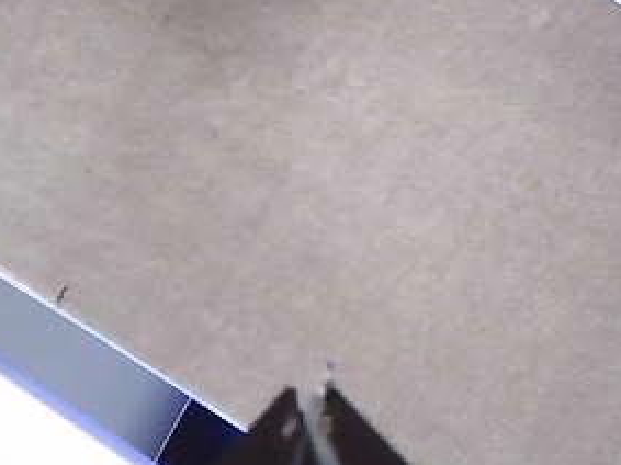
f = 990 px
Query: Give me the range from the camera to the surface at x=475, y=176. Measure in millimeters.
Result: 414
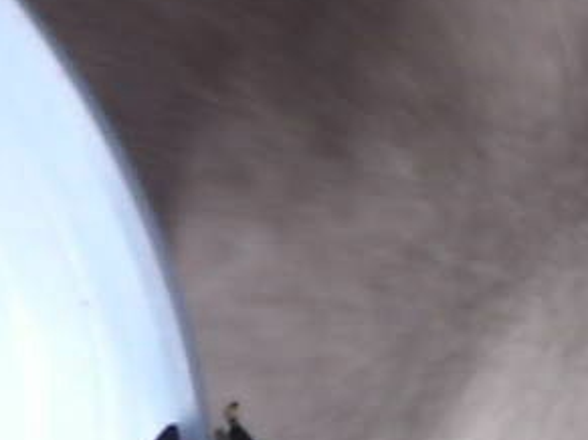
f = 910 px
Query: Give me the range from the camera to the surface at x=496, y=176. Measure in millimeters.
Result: 168
